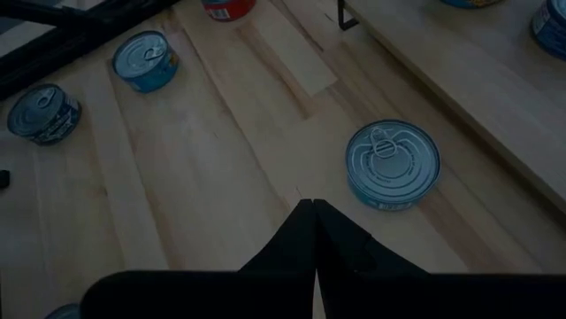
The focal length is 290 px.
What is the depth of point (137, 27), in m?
0.485
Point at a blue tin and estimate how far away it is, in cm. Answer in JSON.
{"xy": [549, 20], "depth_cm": 25.6}
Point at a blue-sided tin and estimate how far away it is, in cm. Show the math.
Pixel: (392, 151)
Endpoints: (347, 165), (439, 165)
Size in the image = 439 - 347 = 92 px
Actual size ~ 8.2 cm
Depth = focal length * actual size / size in the image = 290 * 8.2 / 92 = 25.8 cm
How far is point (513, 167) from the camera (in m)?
0.274
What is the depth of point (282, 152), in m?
0.330
